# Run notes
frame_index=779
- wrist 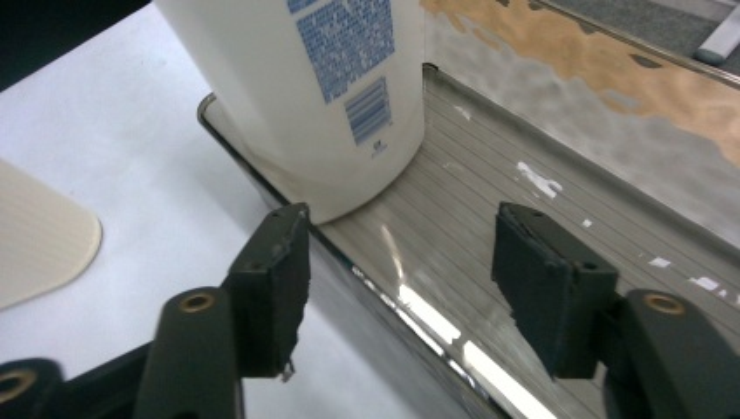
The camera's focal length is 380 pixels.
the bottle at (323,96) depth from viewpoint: 14.5 cm
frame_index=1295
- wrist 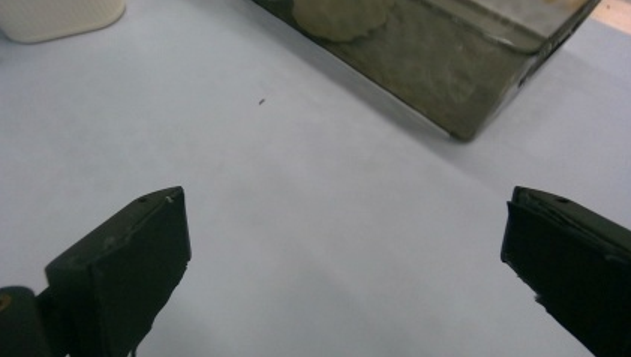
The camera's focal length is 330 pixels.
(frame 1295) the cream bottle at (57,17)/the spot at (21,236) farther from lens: the cream bottle at (57,17)
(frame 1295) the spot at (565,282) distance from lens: 6.9 cm
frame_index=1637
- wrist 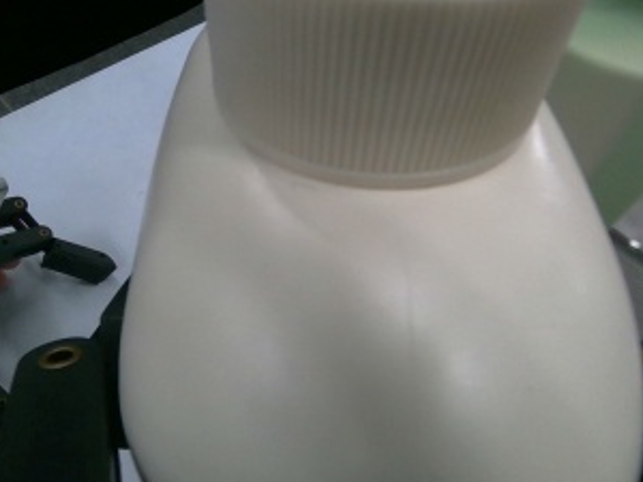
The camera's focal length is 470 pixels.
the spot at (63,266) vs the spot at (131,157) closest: the spot at (63,266)
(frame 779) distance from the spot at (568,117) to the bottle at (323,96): 14.3 cm
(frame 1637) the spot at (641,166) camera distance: 17.1 cm
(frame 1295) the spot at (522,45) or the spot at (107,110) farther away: the spot at (107,110)
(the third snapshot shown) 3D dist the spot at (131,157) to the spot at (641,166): 32.6 cm
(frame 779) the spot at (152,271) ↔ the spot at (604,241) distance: 24.9 cm
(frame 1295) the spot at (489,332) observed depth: 16.7 cm
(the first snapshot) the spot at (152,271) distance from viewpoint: 22.1 cm
